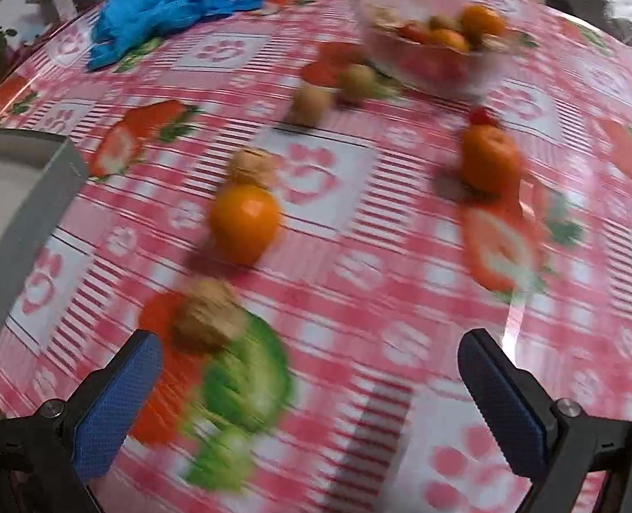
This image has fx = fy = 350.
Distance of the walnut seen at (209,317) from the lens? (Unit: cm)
13.1 centimeters
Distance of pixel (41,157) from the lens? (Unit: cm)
20.4 centimeters
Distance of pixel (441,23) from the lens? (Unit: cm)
22.8 centimeters
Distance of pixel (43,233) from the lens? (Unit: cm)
17.7 centimeters
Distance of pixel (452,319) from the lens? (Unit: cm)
14.8 centimeters
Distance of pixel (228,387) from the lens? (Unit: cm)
14.0 centimeters
